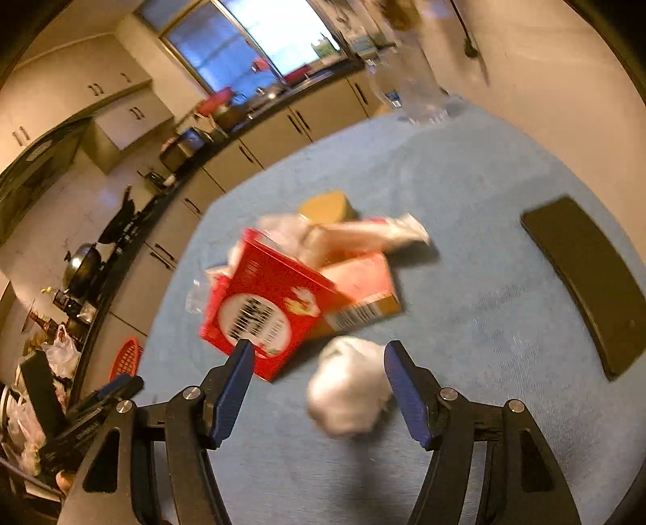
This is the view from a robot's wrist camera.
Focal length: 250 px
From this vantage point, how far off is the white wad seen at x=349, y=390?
12.9 centimetres.
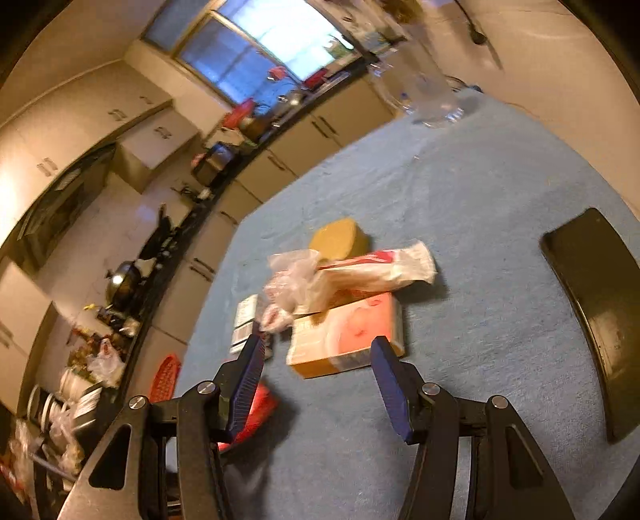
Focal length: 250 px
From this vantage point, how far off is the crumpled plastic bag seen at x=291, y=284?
22.5 centimetres.
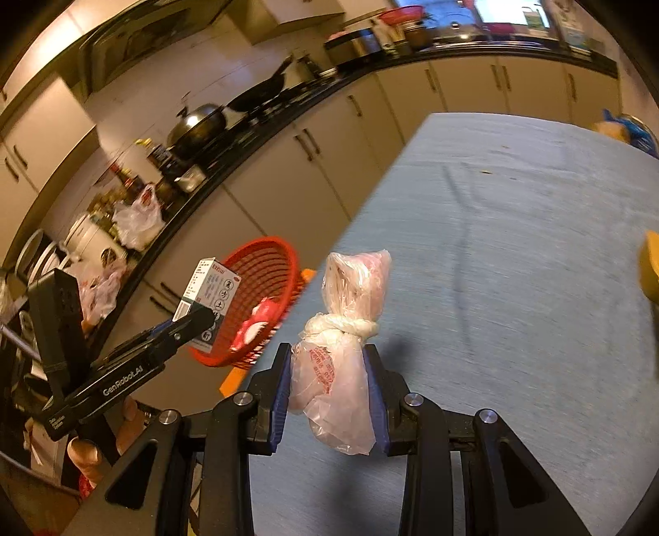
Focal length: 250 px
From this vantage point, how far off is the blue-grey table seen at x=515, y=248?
18.8 centimetres.
